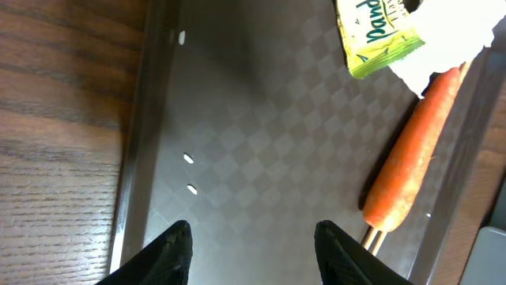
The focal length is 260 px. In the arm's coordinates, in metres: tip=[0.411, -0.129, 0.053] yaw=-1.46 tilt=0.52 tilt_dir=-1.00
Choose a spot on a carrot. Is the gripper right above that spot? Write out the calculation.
Carrot: pixel (398, 183)
Spot straight below the gripper: (207, 180)
Offset right in the image ~ 0.138 m
Offset up in the image ~ -0.016 m
Image right, in the arm's axes = (cos(yaw), sin(yaw)) = (cos(-1.46), sin(-1.46)) = (0.111, -0.994)
Image up, in the arm's axes = (-sin(yaw), cos(yaw)) = (0.994, 0.111)
Move = offset right * image right + offset up * image up = 0.138 * (0.111, -0.994) + (-0.016) * (0.994, 0.111) = (-0.001, -0.139) m
New position = tip + move = (0.411, -0.129) + (-0.001, -0.139) = (0.410, -0.268) m
Length of the move = sqrt((-0.001)**2 + (-0.139)**2) = 0.139 m
Lined up (within 0.02 m)? 0.139 >= 0.02, so no
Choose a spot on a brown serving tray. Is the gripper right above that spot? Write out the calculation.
Brown serving tray: pixel (254, 103)
Spot straight below the gripper: (207, 180)
Offset right in the image ~ 0.029 m
Offset up in the image ~ 0.043 m
Image right, in the arm's axes = (cos(yaw), sin(yaw)) = (cos(-1.46), sin(-1.46)) = (0.111, -0.994)
Image up, in the arm's axes = (-sin(yaw), cos(yaw)) = (0.994, 0.111)
Move = offset right * image right + offset up * image up = 0.029 * (0.111, -0.994) + 0.043 * (0.994, 0.111) = (0.046, -0.024) m
New position = tip + move = (0.411, -0.129) + (0.046, -0.024) = (0.457, -0.153) m
Length of the move = sqrt(0.046**2 + (-0.024)**2) = 0.052 m
Lined up (within 0.02 m)? 0.052 >= 0.02, so no
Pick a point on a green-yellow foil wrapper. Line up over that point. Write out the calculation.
Green-yellow foil wrapper: pixel (380, 39)
Spot straight below the gripper: (207, 180)
Offset right in the image ~ 0.114 m
Offset up in the image ~ 0.083 m
Image right, in the arm's axes = (cos(yaw), sin(yaw)) = (cos(-1.46), sin(-1.46)) = (0.111, -0.994)
Image up, in the arm's axes = (-sin(yaw), cos(yaw)) = (0.994, 0.111)
Move = offset right * image right + offset up * image up = 0.114 * (0.111, -0.994) + 0.083 * (0.994, 0.111) = (0.095, -0.104) m
New position = tip + move = (0.411, -0.129) + (0.095, -0.104) = (0.506, -0.233) m
Length of the move = sqrt(0.095**2 + (-0.104)**2) = 0.141 m
Lined up to begin with (within 0.02 m)? 0.141 >= 0.02, so no
